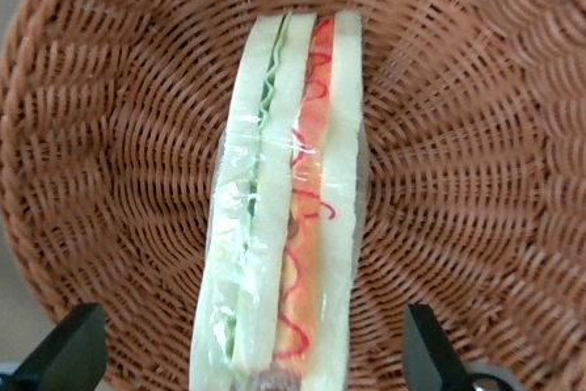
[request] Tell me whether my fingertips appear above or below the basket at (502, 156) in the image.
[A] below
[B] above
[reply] A
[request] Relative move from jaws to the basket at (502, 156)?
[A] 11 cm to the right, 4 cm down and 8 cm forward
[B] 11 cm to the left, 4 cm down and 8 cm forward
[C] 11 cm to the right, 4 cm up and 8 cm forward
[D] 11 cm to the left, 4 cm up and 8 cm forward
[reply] C
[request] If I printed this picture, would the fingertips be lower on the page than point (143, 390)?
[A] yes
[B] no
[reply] B
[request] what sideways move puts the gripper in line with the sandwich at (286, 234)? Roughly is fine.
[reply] 1 cm to the right
